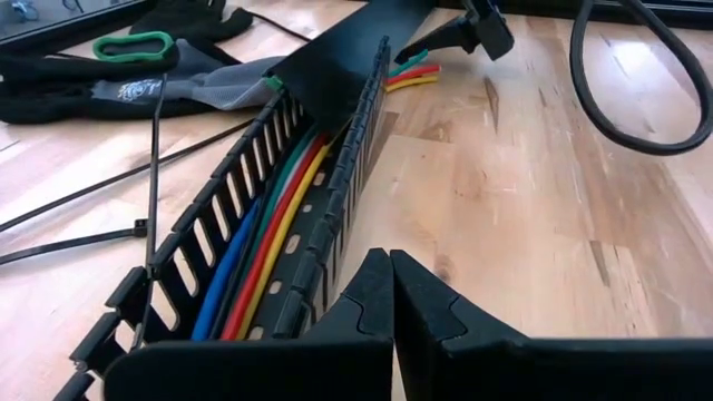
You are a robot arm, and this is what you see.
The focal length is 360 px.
- Report the depth value at the point at column 431, row 295. Use millimetres. Reply in plain English.
- Measured from the camera, the point at column 431, row 295 is 74 mm away.
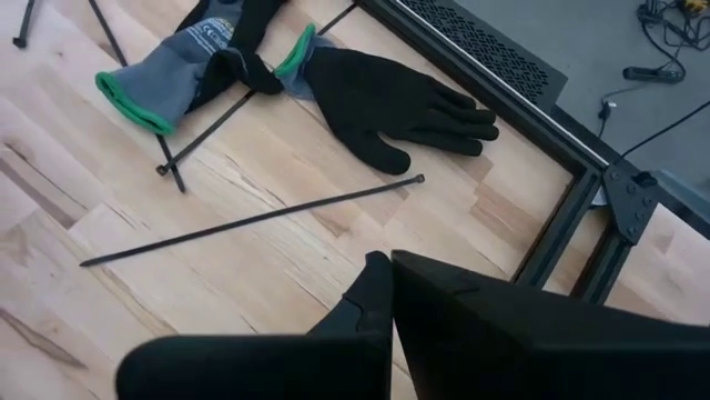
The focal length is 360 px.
- Report the depth value at the point at column 449, row 317. Use millimetres. Reply in plain English.
- Measured from the camera, the point at column 449, row 317 is 68 mm away.
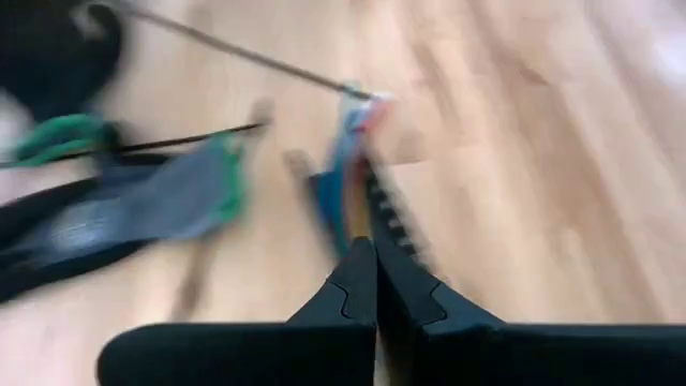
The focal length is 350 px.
- Report the depth value at the point at column 145, row 188. Use millimetres. Reply in plain English.
- Measured from the camera, the point at column 145, row 188 is 258 mm away.
